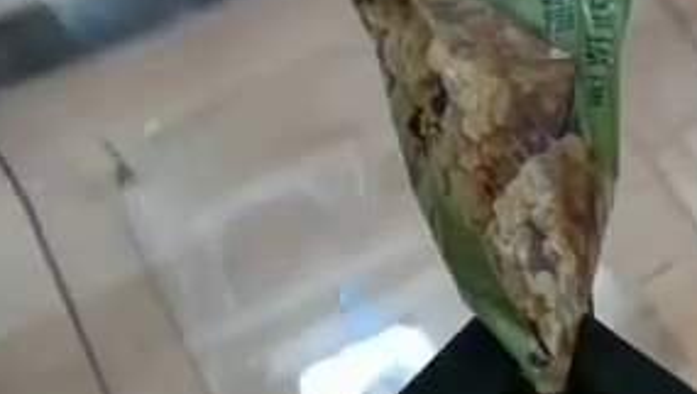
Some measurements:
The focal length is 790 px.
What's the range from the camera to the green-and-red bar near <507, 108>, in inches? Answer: Around 3.5 inches.
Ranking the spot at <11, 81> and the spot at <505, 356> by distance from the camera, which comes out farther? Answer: The spot at <11, 81>.
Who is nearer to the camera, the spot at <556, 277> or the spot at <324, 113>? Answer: The spot at <556, 277>.
